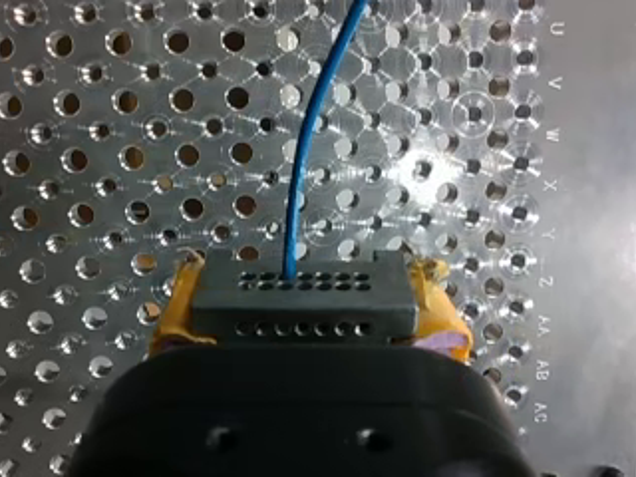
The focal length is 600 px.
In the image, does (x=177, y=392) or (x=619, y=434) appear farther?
(x=619, y=434)

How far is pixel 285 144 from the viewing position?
0.236m

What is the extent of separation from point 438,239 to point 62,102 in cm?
16.0

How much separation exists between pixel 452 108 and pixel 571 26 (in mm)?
58

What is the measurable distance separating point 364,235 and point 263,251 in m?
0.044

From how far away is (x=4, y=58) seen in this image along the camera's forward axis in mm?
218

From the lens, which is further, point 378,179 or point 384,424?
point 378,179

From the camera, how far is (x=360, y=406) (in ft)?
0.253

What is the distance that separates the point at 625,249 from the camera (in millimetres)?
273

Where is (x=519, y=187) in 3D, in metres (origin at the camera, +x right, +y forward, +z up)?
(0.087, 0.260, 0.022)

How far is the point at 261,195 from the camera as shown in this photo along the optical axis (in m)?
0.242

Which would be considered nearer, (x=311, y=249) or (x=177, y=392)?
(x=177, y=392)

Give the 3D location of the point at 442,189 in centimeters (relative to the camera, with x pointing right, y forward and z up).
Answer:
(5.3, 25.6, 2.1)

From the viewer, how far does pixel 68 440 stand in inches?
10.03

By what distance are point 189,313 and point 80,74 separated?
14.5cm

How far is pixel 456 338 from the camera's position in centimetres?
11.6

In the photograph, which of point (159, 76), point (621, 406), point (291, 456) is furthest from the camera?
point (621, 406)

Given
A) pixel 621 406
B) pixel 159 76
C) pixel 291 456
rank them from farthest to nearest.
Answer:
pixel 621 406
pixel 159 76
pixel 291 456

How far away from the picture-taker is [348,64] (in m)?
0.238

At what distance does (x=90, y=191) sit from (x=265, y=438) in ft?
0.616

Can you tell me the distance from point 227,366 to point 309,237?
0.169 m

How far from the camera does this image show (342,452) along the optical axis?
71 mm

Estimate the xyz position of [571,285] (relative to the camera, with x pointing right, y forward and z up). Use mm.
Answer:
(114, 273, -21)
